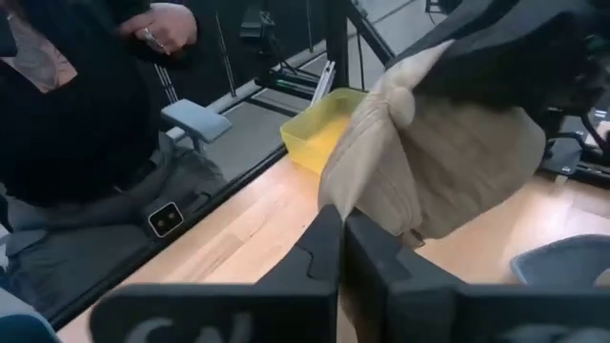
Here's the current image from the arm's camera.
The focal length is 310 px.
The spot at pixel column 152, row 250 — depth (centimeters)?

44.6 cm

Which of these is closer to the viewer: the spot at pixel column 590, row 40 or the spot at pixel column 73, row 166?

The spot at pixel column 590, row 40

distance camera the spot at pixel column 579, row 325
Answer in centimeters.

3.5 cm

